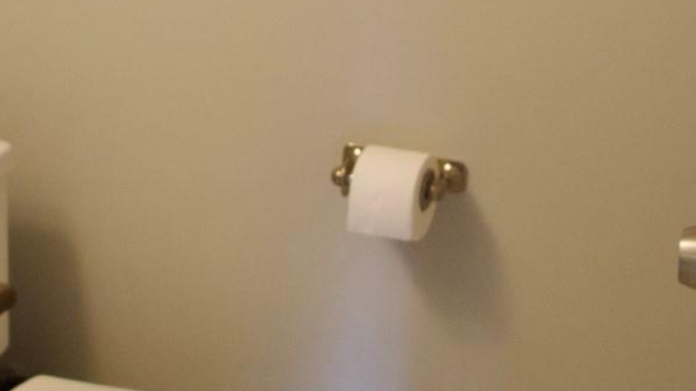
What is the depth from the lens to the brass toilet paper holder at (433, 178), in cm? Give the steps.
Opposite edges: (333, 168), (467, 189)
True size across the line of sight: about 21.1 cm
Size in the image = sqrt((467 - 333)^2 + (189 - 168)^2) = 136 px
Focal length: about 1300 px
Distance from the camera = focal length * true size / size in the image = 1300 * 21.1 / 136 = 201.7 cm
